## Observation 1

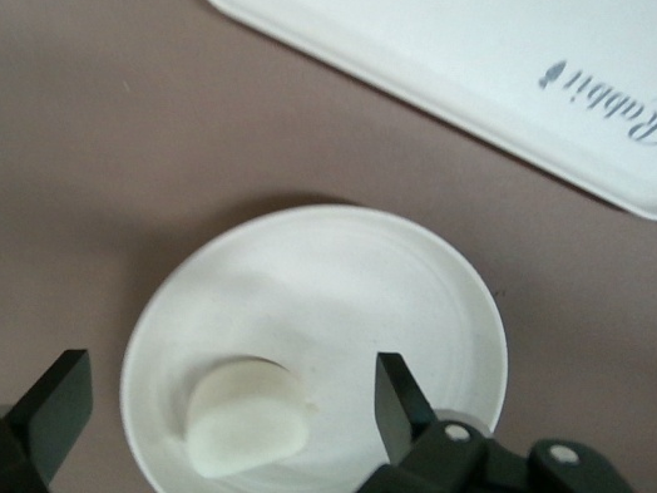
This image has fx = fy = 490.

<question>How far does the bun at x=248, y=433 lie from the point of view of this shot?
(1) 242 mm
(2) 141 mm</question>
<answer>1</answer>
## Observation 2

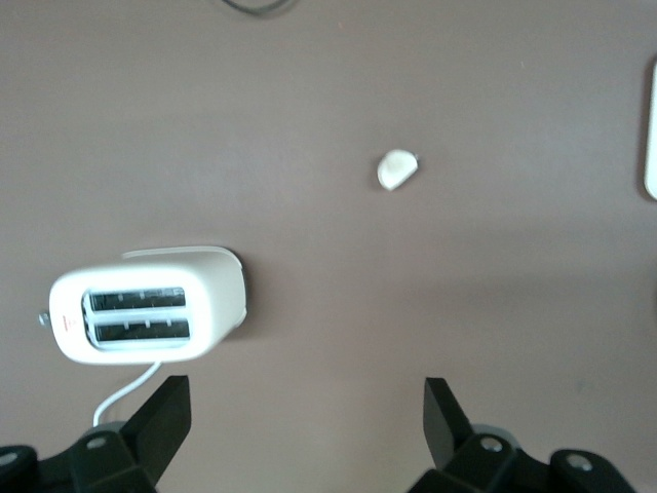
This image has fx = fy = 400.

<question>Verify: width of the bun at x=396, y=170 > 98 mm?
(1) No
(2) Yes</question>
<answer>1</answer>
